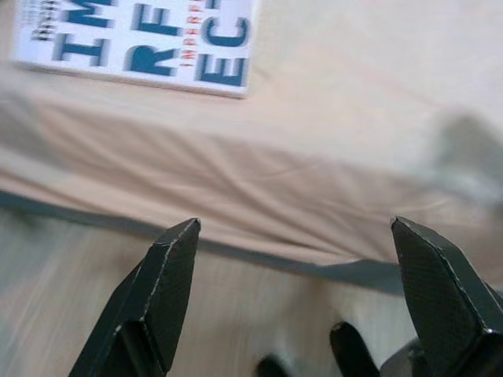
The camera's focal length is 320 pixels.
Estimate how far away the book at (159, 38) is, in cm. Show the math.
Physical size ~ 20.7 cm
Edge pixels: (16, 24), (250, 48)
Size in pixels = sqrt((250 - 16)**2 + (48 - 24)**2) = 235 px
Depth = focal length * physical size / size in pixels = 320 * 20.7 / 235 = 28.2 cm
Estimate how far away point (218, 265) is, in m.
0.69
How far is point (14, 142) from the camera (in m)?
0.31
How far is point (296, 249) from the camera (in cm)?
37.8
